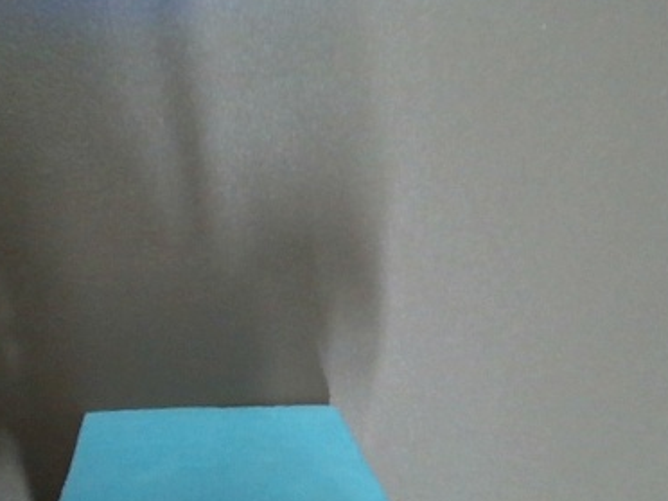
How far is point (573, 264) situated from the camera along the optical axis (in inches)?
7.16

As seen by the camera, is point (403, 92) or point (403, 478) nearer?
point (403, 92)

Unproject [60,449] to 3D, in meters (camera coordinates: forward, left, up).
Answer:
(0.157, 0.065, -0.047)

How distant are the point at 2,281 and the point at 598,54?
142mm

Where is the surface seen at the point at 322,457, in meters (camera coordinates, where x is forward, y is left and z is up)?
(0.141, 0.002, -0.043)

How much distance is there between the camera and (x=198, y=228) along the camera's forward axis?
0.151 metres

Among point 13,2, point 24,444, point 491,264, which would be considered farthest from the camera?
point 491,264

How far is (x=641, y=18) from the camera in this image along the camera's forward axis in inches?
6.63

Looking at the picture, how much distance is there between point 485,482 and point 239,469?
89 mm

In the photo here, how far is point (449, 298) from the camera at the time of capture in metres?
0.174

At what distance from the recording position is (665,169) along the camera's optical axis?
0.595 ft

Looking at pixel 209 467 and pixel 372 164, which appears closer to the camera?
pixel 209 467

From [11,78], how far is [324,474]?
0.324ft

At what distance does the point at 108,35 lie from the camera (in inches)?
5.39

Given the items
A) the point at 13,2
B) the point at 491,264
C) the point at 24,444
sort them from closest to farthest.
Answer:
the point at 13,2, the point at 24,444, the point at 491,264

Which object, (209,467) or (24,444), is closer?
(209,467)

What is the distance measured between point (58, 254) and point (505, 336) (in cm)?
11.1

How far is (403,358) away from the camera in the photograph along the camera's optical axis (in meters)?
0.175

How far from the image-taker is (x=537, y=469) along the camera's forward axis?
0.198m

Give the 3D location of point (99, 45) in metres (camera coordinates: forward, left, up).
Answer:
(0.137, 0.046, 0.040)

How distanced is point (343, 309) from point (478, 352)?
4.0cm

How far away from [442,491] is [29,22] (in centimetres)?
15.3

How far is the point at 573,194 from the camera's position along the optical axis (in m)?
0.176
